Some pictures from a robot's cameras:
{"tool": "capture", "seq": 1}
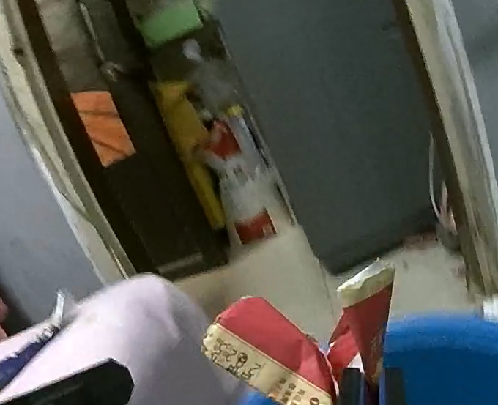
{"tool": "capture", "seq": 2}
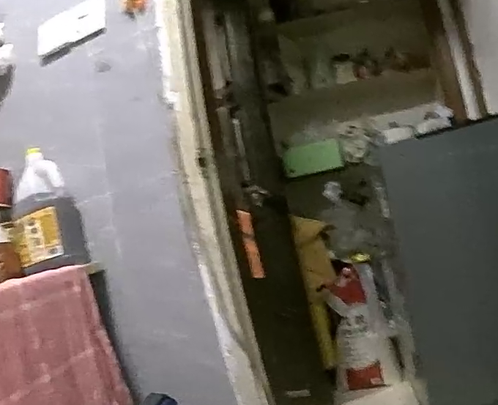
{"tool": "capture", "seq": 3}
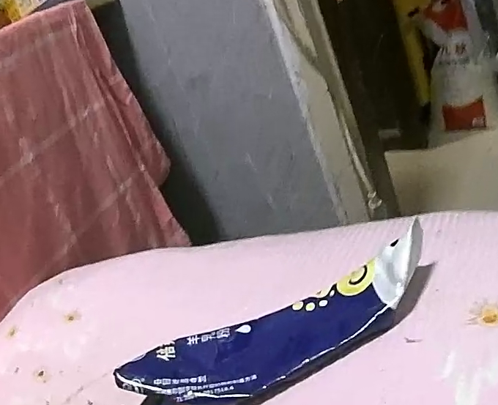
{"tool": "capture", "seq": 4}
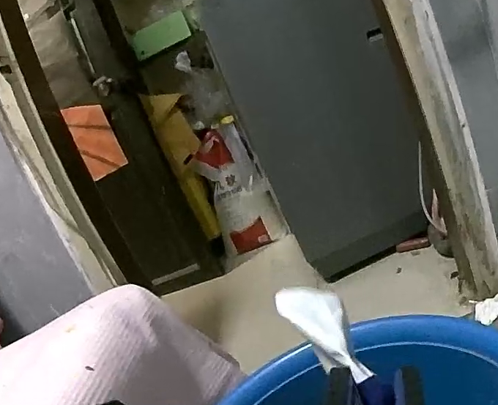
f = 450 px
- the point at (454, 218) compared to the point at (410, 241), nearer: The point at (454, 218)
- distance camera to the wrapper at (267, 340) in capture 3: 184 mm
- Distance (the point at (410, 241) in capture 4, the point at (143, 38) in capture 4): 1331 mm
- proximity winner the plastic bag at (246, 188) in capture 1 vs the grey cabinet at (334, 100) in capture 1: The grey cabinet
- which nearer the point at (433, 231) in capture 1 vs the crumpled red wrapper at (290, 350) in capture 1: The crumpled red wrapper at (290, 350) in capture 1
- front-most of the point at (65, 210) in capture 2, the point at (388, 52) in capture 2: The point at (65, 210) in capture 2
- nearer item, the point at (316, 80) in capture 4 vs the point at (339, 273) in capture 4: The point at (316, 80) in capture 4
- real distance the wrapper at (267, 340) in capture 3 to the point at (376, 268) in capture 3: 56 mm
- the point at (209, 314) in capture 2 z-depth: 804 mm
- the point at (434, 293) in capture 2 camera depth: 1035 mm
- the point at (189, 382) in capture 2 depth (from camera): 813 mm
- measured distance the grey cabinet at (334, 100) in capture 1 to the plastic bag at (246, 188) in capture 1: 677 mm
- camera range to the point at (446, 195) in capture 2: 1030 mm
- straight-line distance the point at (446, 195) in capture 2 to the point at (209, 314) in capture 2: 644 mm
